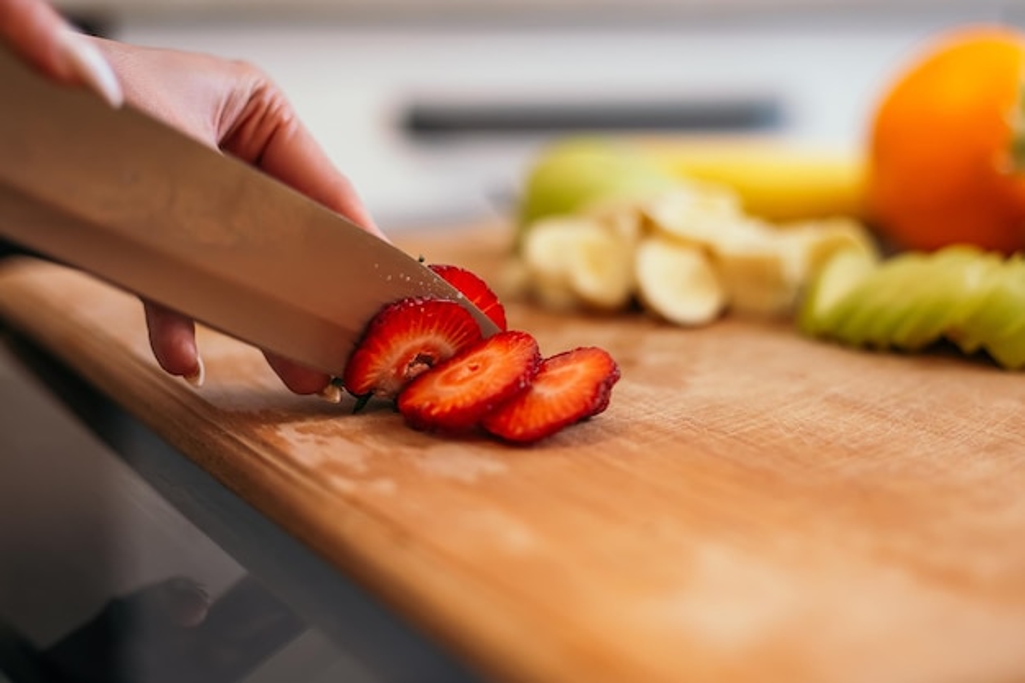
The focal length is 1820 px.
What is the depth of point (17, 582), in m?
0.38
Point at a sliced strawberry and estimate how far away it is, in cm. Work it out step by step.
Position in the image: (470, 384)
Edge pixels: (406, 420), (536, 346)
Span in pixels = √((536 - 406)² + (420 - 346)²) = 150 px
Physical span ≈ 3.2 cm
Distance = focal length · physical span / span in pixels = 1820 · 3.2 / 150 = 38.8 cm
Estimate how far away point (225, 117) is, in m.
0.42
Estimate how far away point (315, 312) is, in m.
0.39
